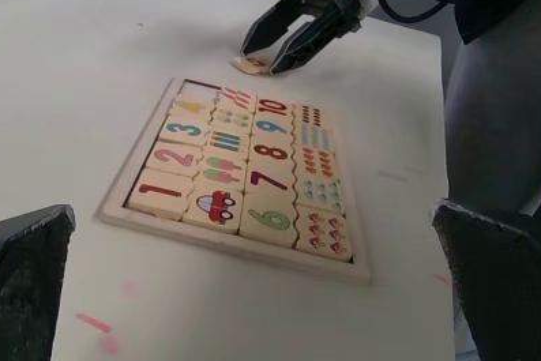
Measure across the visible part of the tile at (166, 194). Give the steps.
Physical size ≈ 2.7 cm
Endpoints: (134, 186), (187, 200)
Size in pixels = √((187 - 134)² + (200 - 186)²) = 55 px
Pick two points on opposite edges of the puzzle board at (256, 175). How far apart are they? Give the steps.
Physical size ≈ 12.8 cm
Endpoints: (135, 146), (354, 199)
Size in pixels = √((354 - 135)² + (199 - 146)²) = 225 px
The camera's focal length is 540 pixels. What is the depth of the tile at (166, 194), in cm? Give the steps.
Depth = focal length × physical size / size in pixels = 540 × 2.7 / 55 = 26.5 cm
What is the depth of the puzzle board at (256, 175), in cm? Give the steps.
Depth = focal length × physical size / size in pixels = 540 × 12.8 / 225 = 30.7 cm
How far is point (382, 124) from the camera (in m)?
0.425
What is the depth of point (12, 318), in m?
0.071
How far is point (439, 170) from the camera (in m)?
0.377
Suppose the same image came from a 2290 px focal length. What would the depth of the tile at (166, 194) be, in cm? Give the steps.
Depth = focal length × physical size / size in pixels = 2290 × 2.7 / 55 = 112.4 cm
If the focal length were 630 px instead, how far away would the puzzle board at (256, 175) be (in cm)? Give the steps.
Depth = focal length × physical size / size in pixels = 630 × 12.8 / 225 = 35.8 cm
